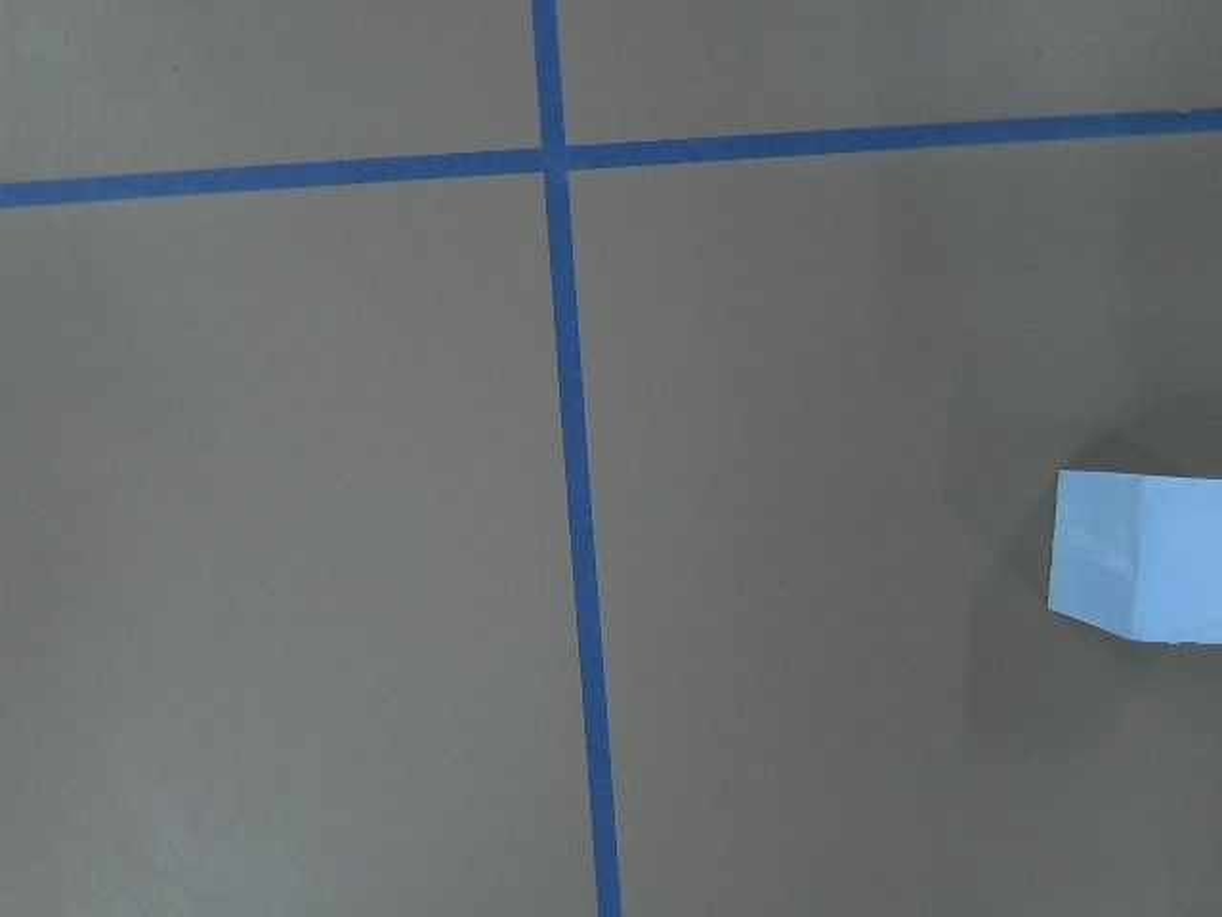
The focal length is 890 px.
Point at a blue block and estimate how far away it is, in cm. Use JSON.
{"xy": [1138, 535], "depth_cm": 32.4}
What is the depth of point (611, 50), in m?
0.369
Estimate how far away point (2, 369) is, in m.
0.368
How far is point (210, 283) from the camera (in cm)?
36.8
